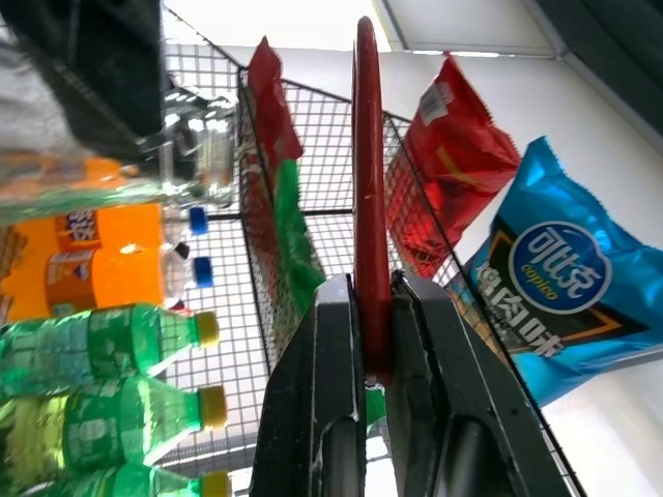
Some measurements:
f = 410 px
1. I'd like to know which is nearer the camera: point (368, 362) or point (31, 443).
point (368, 362)
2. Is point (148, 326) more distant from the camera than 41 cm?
no
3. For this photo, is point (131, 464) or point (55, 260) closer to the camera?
point (131, 464)
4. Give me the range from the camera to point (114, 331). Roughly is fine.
29 cm
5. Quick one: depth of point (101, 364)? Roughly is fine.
29 cm
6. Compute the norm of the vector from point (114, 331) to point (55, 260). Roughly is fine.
8 cm
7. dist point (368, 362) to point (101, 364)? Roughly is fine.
27 cm
